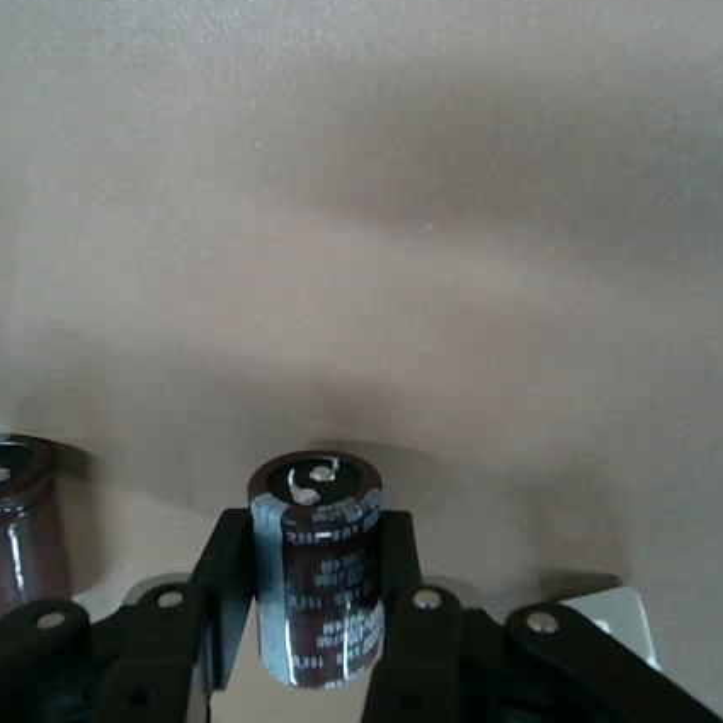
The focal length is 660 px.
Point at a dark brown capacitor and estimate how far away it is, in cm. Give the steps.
Location: (318, 562)
Opposite edges: (314, 451), (318, 688)
Span in pixels = √((318 − 314)² + (688 − 451)²) = 237 px
Real span ≈ 5.2 cm
Depth = focal length × real span ÷ span in pixels = 660 × 5.2 ÷ 237 = 14.5 cm
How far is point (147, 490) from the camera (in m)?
0.185
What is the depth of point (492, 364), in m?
0.156
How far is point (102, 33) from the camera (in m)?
0.140
